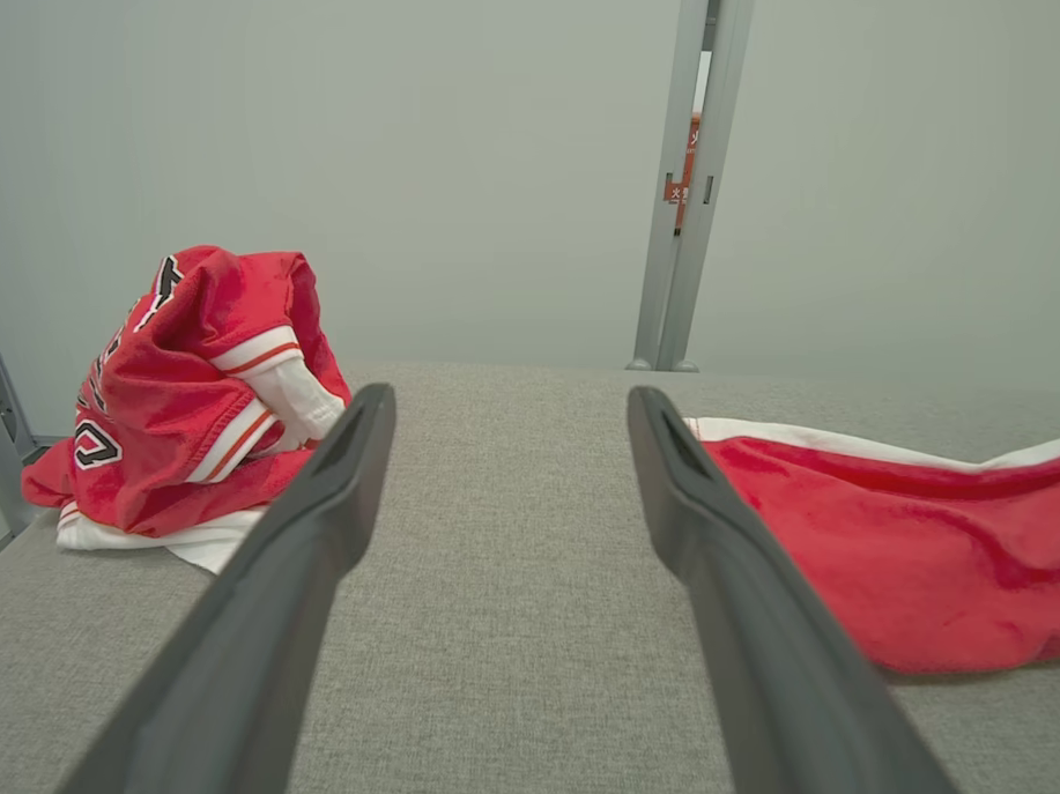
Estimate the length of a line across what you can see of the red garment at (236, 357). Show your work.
Physical span ~ 17.9 cm
Opposite edges: (119, 529), (304, 260)
Span in the image = sqrt((304 - 119)**2 + (529 - 260)**2) = 326 px
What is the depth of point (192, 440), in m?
0.265
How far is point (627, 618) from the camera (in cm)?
25.7
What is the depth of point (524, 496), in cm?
33.1
